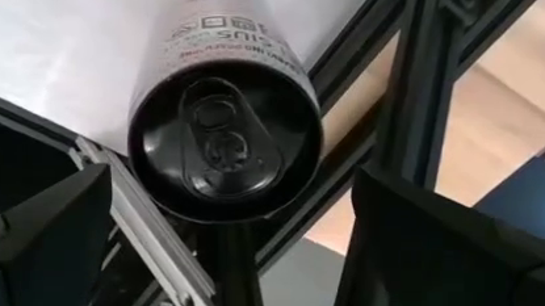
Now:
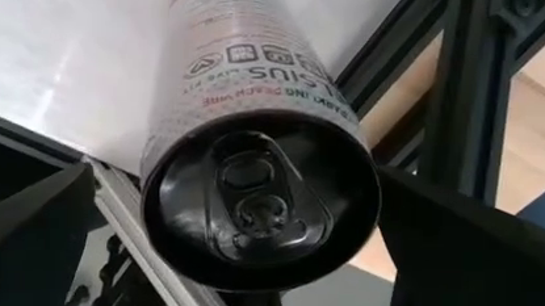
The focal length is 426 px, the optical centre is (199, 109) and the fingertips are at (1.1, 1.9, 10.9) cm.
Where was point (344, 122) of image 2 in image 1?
[293, 74]
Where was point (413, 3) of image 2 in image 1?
out of view
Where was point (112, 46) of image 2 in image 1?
[108, 33]
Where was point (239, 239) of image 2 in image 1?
[209, 174]
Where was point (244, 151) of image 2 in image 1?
[212, 95]
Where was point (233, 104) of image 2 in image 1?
[202, 55]
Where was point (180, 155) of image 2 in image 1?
[159, 100]
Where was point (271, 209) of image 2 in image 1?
[234, 146]
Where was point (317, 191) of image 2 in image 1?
[271, 134]
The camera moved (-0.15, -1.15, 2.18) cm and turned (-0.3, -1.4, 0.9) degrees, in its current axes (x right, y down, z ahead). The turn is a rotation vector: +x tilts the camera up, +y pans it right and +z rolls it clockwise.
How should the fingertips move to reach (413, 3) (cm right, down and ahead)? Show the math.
Same point in image 1: out of view, so can't triangulate
Depth by eye ≈ 21.6 cm
Right of the camera = (x − centre x) × depth ÷ focal length = (413 − 199) × 21.6 ÷ 426 = 10.9 cm
Down from the camera = (y − centre y) × depth ÷ focal length = (3 − 109) × 21.6 ÷ 426 = -5.4 cm
Offset = (right, down, depth) − fingertips = (10.9, -5.4, 21.6) − (1.1, 1.9, 10.9) = (9.8, -7.3, 10.7) cm
Would closing now pinch that exact spot? no
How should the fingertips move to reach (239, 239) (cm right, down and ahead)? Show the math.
Same point in image 1: (209, 174)
Lens distortion: small
With the camera's turn undone = (209, 174) rotated by (0.3, 1.4, -0.9) degrees = (220, 172)
Disparity in y = 172 − 239 = -67 px
Pixels from centre = 172 − 109 = 63 px
Depth = (focal length × move down − pixels from centre × move ahead) ÷ disparity = (426 × (-1.15) − 63 × 2.18) ÷ (-67) = (-489.9 − 137.34) ÷ (-67) = -627.24 ÷ (-67) = 9.4 cm
Right of the camera = (x − centre x) × depth ÷ focal length = (239 − 199) × 9.4 ÷ 426 = 0.9 cm
Down from the camera = (y − centre y) × depth ÷ focal length = (239 − 109) × 9.4 ÷ 426 = 2.9 cm
Offset = (right, down, depth) − fingertips = (0.9, 2.9, 9.4) − (1.1, 1.9, 10.9) = (-0.2, 1.0, -1.5) cm
Would closing now pinch that exact spot? yes
